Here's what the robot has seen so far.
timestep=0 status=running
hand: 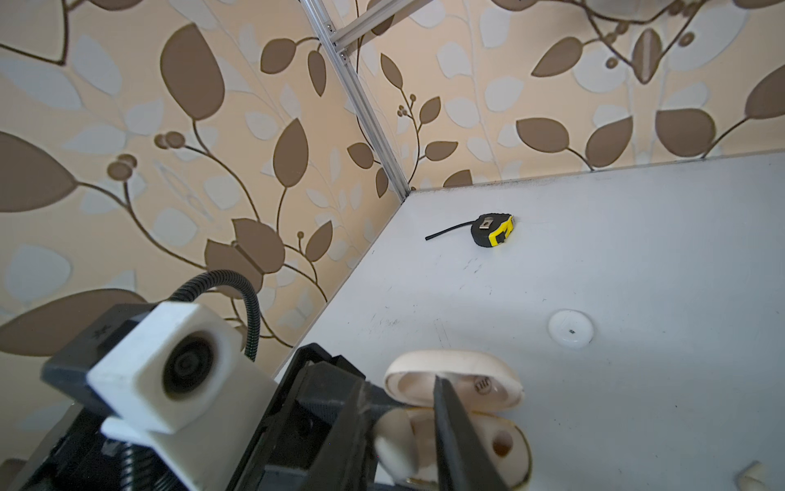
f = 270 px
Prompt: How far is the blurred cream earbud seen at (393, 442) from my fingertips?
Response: Approx. 0.015 m

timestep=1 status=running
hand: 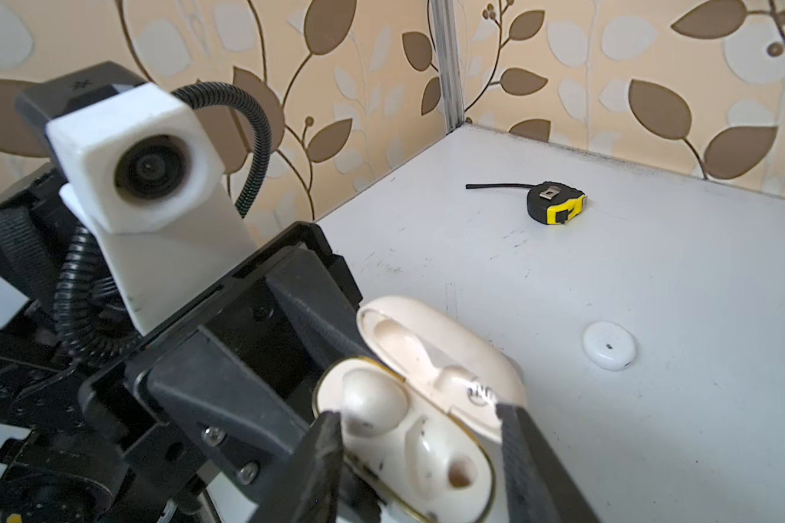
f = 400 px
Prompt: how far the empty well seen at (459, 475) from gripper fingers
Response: Approx. 0.016 m

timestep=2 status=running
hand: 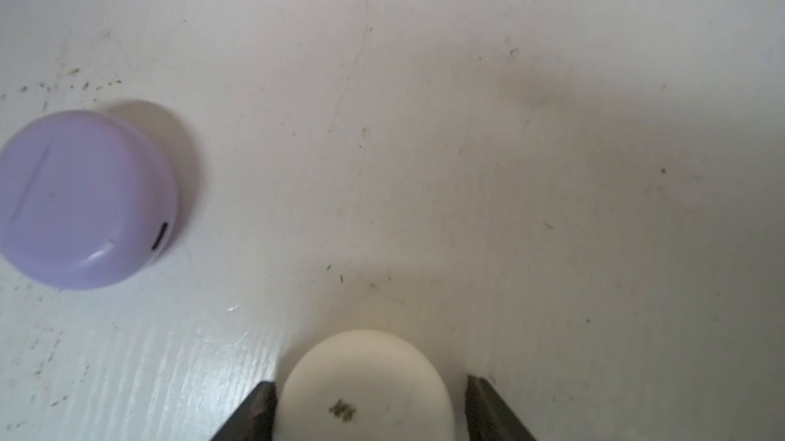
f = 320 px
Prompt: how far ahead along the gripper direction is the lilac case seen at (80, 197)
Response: Approx. 0.017 m

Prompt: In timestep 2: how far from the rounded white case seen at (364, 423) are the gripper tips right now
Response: Approx. 0.016 m

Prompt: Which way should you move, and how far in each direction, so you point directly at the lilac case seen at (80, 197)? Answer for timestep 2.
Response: Left by 0.079 m and up by 0.054 m

